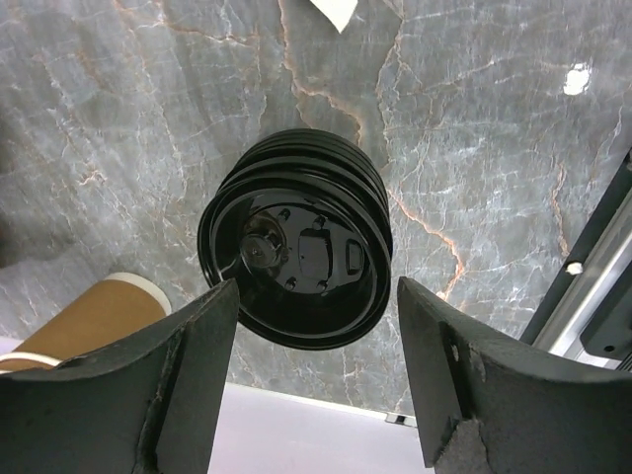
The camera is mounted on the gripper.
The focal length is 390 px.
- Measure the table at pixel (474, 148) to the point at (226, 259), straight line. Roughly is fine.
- Estimated: 6 inches.
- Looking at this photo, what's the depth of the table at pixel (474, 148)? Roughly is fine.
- 8 inches, roughly.
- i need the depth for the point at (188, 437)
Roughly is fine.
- Approximately 4 inches.
